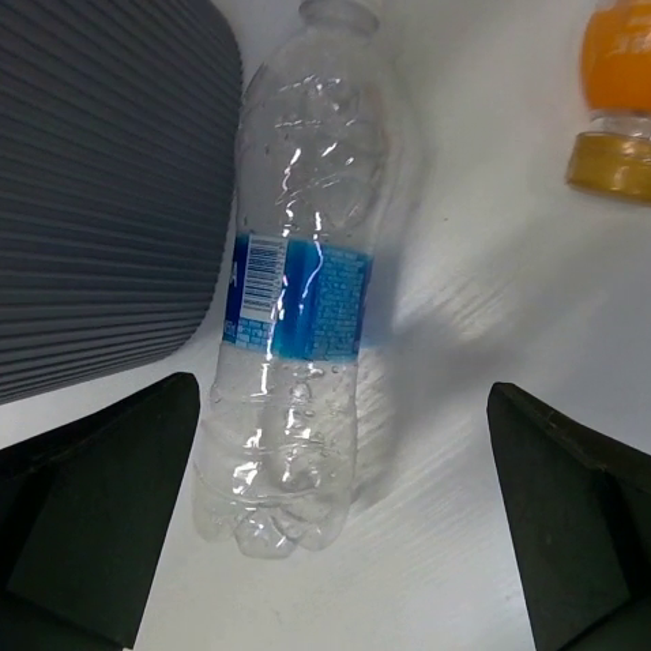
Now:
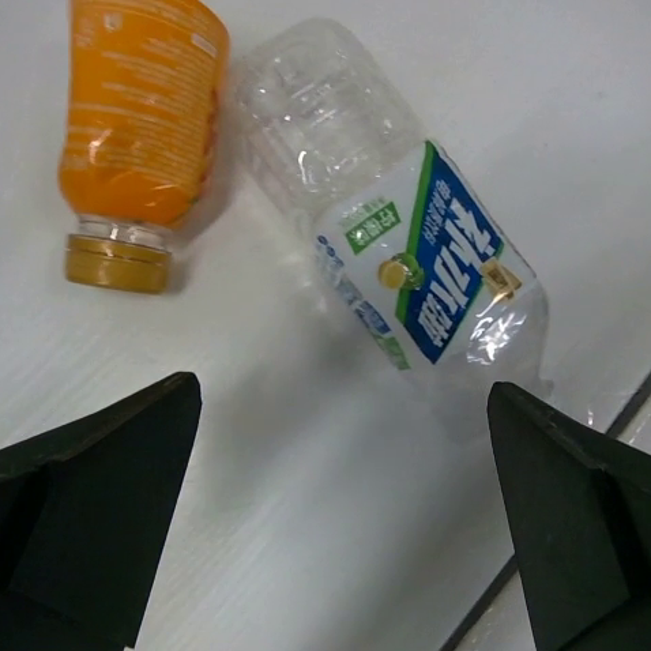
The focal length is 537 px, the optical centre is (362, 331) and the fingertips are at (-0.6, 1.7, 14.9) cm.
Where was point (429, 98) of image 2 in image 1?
out of view
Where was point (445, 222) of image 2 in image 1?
out of view
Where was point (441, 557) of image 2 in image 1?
out of view
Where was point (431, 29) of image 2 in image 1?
out of view
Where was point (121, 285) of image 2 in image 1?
[635, 191]
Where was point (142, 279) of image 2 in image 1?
out of view
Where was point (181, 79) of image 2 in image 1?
out of view
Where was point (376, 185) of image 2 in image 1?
out of view
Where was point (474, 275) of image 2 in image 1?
out of view
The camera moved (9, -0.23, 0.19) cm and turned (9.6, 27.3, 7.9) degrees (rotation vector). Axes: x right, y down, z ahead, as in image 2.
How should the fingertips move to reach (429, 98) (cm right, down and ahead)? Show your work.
Match in image 1: out of view, so can't triangulate
Depth: about 27.8 cm
Right of the camera = (x - centre x) * depth / focal length = (429 - 362) * 27.8 / 537 = 3.5 cm
Down from the camera = (y - centre y) * depth / focal length = (98 - 331) * 27.8 / 537 = -12.1 cm
Offset = (right, down, depth) - fingertips = (3.5, -12.1, 27.8) - (-0.6, 1.7, 14.9) = (4.1, -13.8, 12.9) cm
Would the fingertips close on that exact spot? no
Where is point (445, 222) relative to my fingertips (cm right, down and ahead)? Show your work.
Match in image 1: out of view, so can't triangulate
Depth: about 20.4 cm
Right of the camera = (x - centre x) * depth / focal length = (445 - 362) * 20.4 / 537 = 3.2 cm
Down from the camera = (y - centre y) * depth / focal length = (222 - 331) * 20.4 / 537 = -4.1 cm
Offset = (right, down, depth) - fingertips = (3.2, -4.1, 20.4) - (-0.6, 1.7, 14.9) = (3.8, -5.8, 5.5) cm
Would the fingertips close on that exact spot? no
